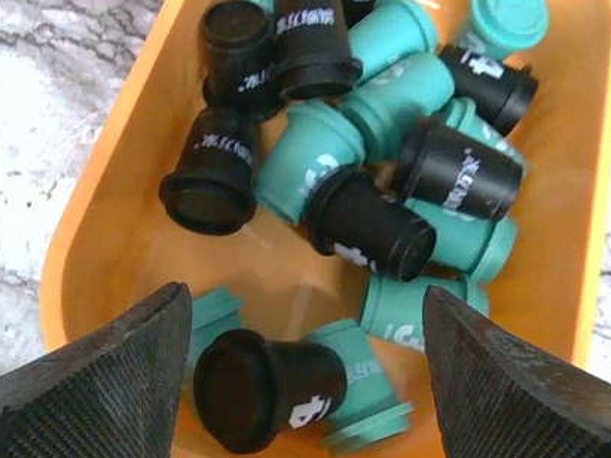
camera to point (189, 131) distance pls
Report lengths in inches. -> 9.6 in.
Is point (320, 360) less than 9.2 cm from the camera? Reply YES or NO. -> NO.
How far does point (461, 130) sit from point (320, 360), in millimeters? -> 108 mm.
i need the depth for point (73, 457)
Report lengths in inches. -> 3.1 in.
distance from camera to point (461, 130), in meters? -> 0.229 m.
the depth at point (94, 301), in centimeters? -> 18.4 cm.
